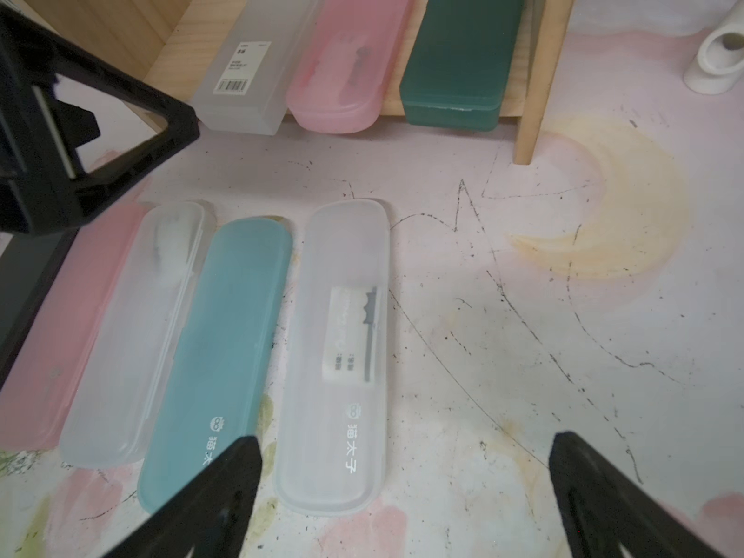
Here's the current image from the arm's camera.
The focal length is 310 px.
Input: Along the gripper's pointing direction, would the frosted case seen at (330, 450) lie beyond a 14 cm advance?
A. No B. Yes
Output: A
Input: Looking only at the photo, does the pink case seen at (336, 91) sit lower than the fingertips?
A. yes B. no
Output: B
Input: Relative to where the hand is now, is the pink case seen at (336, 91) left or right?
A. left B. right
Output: A
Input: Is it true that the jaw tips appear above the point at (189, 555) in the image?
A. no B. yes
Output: B
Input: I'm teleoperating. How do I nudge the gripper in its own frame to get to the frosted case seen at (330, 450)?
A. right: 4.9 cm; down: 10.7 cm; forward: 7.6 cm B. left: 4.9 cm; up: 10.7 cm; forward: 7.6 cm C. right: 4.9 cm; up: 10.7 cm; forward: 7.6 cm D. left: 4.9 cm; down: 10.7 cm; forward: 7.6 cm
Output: D
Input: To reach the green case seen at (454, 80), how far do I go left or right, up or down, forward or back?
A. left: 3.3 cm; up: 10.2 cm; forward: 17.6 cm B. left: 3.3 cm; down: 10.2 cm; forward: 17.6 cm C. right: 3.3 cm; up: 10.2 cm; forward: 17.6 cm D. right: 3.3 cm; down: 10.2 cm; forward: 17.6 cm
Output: C
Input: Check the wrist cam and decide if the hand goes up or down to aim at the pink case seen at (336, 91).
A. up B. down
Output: A
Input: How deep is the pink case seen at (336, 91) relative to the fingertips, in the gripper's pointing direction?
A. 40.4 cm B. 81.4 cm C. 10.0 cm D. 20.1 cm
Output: D
